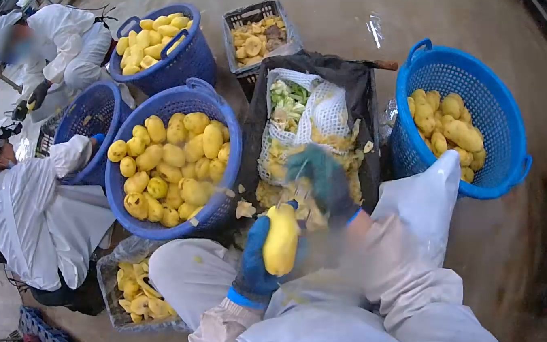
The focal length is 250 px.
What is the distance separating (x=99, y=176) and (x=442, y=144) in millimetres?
1121

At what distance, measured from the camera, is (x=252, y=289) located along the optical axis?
359 millimetres

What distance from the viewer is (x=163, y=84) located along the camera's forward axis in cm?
89.5

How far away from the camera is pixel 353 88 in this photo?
0.631m

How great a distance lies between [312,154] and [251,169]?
348mm

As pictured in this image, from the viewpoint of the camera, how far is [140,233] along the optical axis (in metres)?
0.563

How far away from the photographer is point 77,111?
84.4 centimetres

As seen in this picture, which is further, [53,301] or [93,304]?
[93,304]

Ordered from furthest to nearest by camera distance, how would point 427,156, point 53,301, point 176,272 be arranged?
point 53,301 → point 427,156 → point 176,272

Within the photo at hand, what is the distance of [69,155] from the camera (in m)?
0.634

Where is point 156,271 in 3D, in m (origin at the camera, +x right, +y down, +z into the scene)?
(-0.231, 0.205, 0.435)

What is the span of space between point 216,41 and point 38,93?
97.6cm

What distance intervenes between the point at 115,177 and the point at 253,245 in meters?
0.553

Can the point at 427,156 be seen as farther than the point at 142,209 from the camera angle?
No

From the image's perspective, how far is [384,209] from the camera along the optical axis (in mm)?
440

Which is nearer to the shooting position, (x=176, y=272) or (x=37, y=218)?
(x=176, y=272)

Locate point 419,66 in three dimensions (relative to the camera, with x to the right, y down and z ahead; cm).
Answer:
(44.7, -30.6, 60.9)

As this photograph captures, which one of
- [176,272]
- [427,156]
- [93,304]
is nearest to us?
[176,272]

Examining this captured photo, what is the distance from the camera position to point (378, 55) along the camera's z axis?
104.1cm

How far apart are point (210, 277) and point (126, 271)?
1.785 feet

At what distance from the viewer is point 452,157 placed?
385 millimetres

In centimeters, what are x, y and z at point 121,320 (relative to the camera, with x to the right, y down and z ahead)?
(-52.2, 54.0, 64.7)

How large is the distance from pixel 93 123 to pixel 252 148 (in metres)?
0.850
